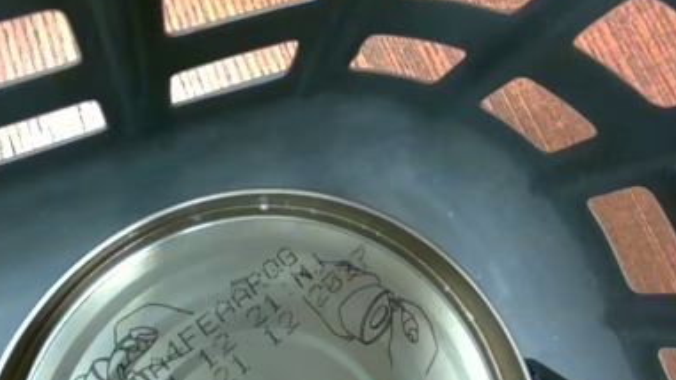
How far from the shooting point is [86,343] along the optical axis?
7.3 cm

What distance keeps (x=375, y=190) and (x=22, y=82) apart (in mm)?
68

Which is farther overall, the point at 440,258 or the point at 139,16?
the point at 440,258

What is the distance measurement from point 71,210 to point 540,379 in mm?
82

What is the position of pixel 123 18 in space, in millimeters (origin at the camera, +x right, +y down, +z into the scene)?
(-24, -19, 62)

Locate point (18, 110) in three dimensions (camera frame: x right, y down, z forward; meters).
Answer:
(-0.042, -0.010, 0.071)

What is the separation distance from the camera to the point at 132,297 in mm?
76

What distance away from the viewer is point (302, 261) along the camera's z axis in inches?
3.26

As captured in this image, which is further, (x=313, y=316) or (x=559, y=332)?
(x=559, y=332)

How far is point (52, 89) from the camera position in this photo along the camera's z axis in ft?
0.23

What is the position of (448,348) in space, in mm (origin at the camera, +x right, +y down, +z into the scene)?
(15, 23, 85)

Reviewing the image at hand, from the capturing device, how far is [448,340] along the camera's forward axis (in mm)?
85

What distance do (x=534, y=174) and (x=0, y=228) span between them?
98 mm

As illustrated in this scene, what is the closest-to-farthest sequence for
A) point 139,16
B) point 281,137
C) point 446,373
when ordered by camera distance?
point 139,16
point 446,373
point 281,137

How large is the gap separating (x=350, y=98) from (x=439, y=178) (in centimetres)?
2.3

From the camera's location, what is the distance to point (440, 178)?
0.380 ft

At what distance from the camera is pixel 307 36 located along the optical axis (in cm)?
8.6

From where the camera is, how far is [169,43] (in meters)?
0.07

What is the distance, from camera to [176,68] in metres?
0.08

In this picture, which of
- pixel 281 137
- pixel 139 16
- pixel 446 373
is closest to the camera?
pixel 139 16

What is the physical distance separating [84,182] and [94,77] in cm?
3.4

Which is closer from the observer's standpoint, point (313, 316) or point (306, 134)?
point (313, 316)
